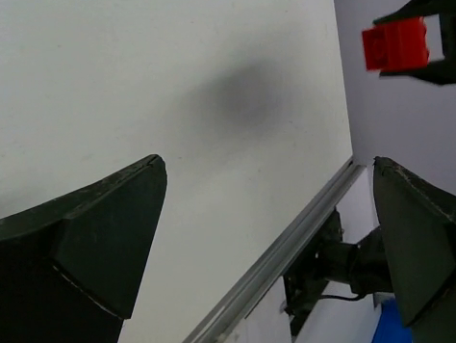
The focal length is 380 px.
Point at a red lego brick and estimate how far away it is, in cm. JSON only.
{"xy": [394, 45], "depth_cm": 25.8}
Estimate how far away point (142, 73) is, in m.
0.329
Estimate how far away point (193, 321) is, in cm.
38.2
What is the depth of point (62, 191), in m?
0.268
